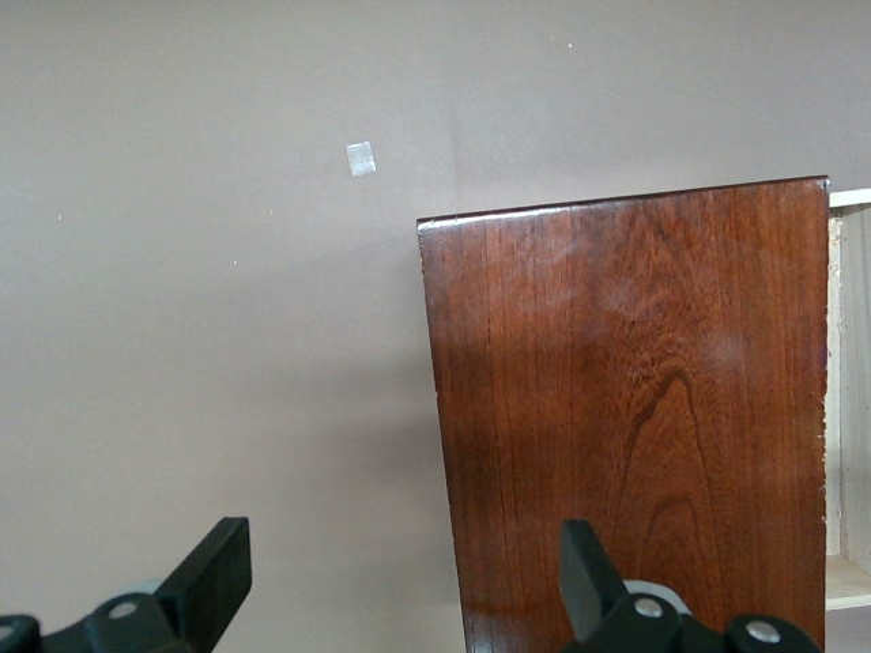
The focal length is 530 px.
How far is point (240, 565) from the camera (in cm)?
14.4
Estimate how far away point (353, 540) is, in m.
0.587
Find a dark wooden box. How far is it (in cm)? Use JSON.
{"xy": [628, 407], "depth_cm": 34.5}
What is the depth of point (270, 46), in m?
0.503
